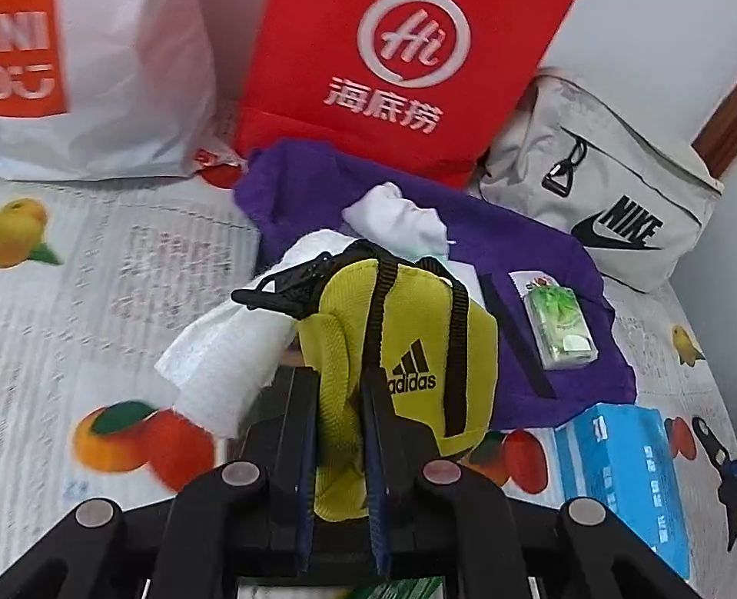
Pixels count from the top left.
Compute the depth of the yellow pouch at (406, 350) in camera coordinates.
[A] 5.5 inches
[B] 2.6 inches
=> [A] 5.5 inches
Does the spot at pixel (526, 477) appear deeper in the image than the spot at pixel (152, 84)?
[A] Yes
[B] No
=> [A] Yes
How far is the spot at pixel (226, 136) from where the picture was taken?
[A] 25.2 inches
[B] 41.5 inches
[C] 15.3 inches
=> [C] 15.3 inches
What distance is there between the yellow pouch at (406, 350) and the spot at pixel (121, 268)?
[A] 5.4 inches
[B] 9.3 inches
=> [B] 9.3 inches
